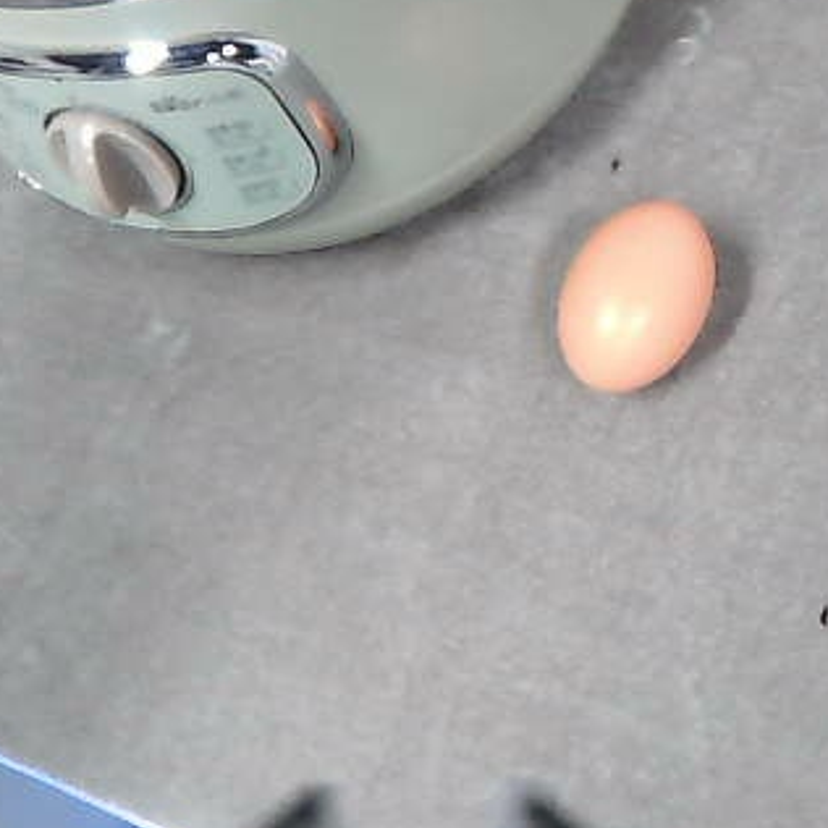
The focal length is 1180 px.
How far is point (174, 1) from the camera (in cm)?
28.9
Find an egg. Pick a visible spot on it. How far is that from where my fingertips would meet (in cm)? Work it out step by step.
Where the fingertips would meet: pixel (420, 813), depth ≈ 13.4 cm
Egg: pixel (638, 294), depth ≈ 34.0 cm
Forward = object depth − fingertip depth = 34.0 − 13.4 = 20.6 cm
Right of the fingertips ≈ 6.2 cm
Down from the fingertips ≈ -11.0 cm
Distance = √(forward² + right² + down²) = √(20.6² + 6.2² + (-11.0)²) = 24.2 cm
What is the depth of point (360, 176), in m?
0.353
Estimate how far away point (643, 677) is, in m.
0.346
